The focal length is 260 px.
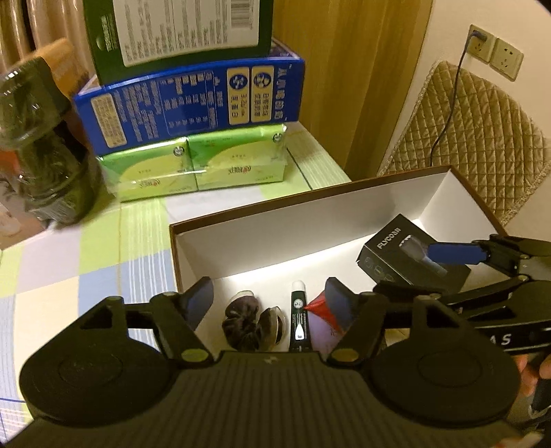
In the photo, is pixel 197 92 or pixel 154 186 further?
pixel 154 186

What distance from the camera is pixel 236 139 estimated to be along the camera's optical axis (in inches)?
12.43

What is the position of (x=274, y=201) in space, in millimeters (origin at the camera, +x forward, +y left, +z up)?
(219, -3, 16)

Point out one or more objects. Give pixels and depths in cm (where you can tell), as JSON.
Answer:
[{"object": "dark scrunchie", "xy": [241, 322], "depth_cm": 23.5}, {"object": "red packet", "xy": [315, 305], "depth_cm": 25.2}, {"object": "cabled wall socket", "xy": [481, 44]}, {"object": "black FLYCO box", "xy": [410, 255], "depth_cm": 26.1}, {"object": "dark wrapped bottle", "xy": [38, 145]}, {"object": "blue carton", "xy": [193, 103], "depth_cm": 26.9}]

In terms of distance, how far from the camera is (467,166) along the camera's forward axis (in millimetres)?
515

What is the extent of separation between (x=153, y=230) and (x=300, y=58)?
0.295m

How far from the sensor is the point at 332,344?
232 millimetres

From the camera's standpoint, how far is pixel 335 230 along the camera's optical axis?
28.9 cm

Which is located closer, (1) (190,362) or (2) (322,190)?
(1) (190,362)

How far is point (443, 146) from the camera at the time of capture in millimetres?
568

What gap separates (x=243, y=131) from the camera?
316 millimetres

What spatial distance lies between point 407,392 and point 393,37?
74.7 centimetres

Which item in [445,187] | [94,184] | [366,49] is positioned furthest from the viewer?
[366,49]

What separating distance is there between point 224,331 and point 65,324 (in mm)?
220

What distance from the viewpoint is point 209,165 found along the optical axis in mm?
334

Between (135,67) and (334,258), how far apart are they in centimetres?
32.7

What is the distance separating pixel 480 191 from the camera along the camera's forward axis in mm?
491

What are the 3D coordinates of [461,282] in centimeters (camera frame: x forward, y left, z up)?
(22.7, -21.6, -7.0)
